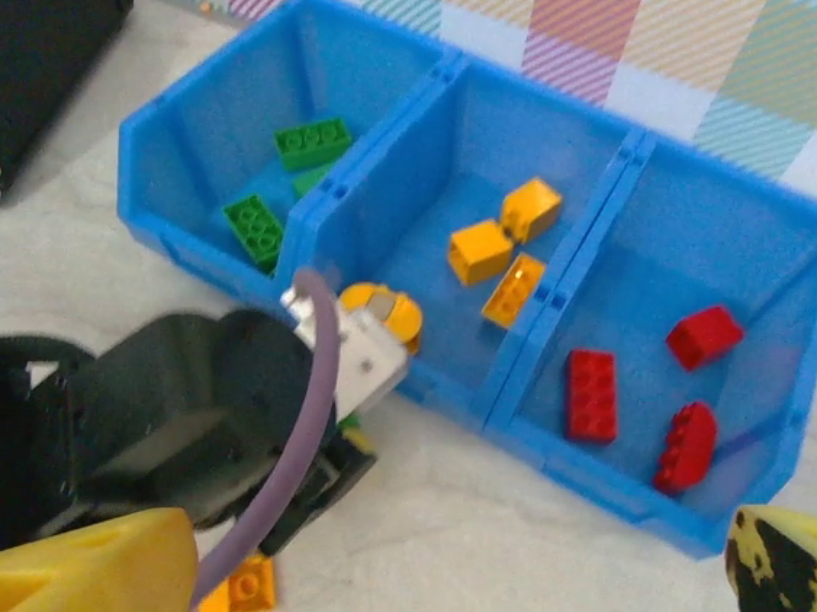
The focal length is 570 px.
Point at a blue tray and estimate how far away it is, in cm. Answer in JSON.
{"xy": [666, 234], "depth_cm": 45.6}
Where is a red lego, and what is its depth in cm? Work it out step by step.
Pixel: (592, 370)
Opposite edges: (591, 442), (592, 351)
Apparent span = sqrt((592 - 591)^2 + (442 - 351)^2) = 91 px
True span: about 6.6 cm
Depth = focal length * true span / apparent span = 570 * 6.6 / 91 = 41.3 cm
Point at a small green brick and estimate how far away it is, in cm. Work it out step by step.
Pixel: (260, 232)
Opposite edges: (241, 244), (278, 220)
Apparent span = sqrt((278 - 241)^2 + (244 - 220)^2) = 44 px
True span: about 3.4 cm
Depth = focal length * true span / apparent span = 570 * 3.4 / 44 = 44.0 cm
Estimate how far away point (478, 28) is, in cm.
53.6
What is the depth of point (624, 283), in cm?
47.1
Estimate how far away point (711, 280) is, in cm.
46.9
